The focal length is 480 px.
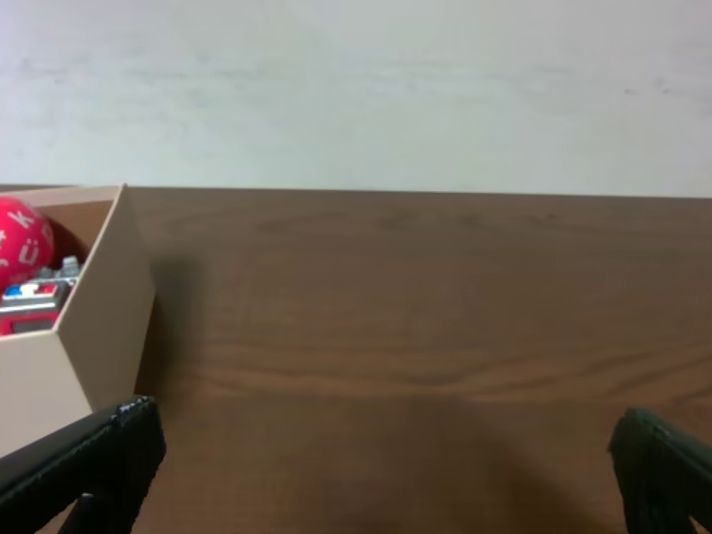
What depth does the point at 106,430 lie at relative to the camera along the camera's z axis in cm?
8.4

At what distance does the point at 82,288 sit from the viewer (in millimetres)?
263

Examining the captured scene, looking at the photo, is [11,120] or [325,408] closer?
[325,408]

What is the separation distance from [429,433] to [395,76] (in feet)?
1.319

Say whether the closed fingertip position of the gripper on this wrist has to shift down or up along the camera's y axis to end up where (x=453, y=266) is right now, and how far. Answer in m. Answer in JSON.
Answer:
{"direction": "up", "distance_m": 0.035}

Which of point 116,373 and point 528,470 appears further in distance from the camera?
point 116,373

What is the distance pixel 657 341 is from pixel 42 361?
40.3 cm

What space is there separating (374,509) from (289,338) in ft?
0.503

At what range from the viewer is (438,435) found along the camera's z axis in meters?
0.293

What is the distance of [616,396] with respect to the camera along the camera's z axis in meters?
0.314

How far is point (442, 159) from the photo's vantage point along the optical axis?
0.588 meters

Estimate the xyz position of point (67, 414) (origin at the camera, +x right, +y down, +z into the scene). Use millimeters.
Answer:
(-148, 76, 256)

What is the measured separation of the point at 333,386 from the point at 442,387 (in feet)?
0.246

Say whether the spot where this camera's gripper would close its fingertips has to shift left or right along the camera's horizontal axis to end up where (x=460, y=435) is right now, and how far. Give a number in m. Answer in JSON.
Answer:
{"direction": "right", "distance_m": 0.059}

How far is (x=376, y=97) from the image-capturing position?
0.554m

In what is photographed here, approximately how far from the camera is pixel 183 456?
288mm

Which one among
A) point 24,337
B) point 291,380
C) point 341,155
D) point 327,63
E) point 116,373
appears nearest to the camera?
point 24,337

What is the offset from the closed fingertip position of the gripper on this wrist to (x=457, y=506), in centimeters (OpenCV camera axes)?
(4.9, 9.4, 16.0)

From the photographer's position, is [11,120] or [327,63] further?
[11,120]

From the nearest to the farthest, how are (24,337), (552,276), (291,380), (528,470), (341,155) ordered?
(24,337)
(528,470)
(291,380)
(552,276)
(341,155)

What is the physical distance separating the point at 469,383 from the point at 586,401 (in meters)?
0.078

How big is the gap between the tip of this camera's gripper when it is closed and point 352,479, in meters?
0.195

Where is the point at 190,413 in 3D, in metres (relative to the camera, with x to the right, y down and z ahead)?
(-0.106, 0.094, 0.315)

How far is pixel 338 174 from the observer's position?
1.996ft

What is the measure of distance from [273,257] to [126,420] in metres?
0.393

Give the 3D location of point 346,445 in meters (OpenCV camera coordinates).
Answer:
(-0.005, 0.107, 0.289)

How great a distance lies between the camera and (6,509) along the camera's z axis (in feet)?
0.208
